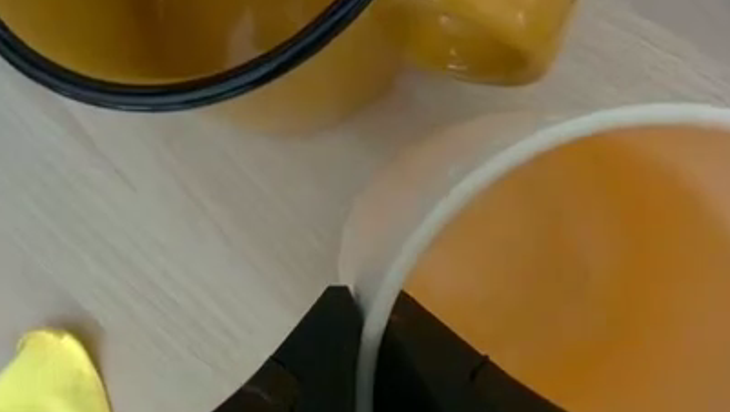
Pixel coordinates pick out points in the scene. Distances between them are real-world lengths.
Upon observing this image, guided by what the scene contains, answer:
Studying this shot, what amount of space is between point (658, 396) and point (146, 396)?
0.318 metres

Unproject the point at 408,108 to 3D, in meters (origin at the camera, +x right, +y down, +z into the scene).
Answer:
(0.025, -0.057, 0.352)

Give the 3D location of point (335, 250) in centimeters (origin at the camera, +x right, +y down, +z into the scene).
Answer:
(-1.9, 2.7, 35.5)

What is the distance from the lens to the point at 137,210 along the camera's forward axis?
0.373 meters

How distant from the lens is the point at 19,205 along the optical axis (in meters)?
0.385

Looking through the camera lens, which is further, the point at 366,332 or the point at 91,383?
the point at 91,383

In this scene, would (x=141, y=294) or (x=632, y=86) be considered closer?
(x=632, y=86)

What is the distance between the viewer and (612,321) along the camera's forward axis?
152 mm

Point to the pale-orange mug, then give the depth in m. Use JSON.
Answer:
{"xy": [628, 294], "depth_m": 0.150}

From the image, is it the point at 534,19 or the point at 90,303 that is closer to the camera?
the point at 534,19

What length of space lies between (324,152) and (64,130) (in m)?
0.182

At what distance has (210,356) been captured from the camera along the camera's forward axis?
36.4 cm

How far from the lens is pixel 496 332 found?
15.8 centimetres

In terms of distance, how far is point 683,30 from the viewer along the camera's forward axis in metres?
0.335

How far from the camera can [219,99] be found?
0.118 meters

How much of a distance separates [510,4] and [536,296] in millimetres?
73

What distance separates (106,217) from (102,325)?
0.071m

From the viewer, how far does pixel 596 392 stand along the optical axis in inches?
5.87
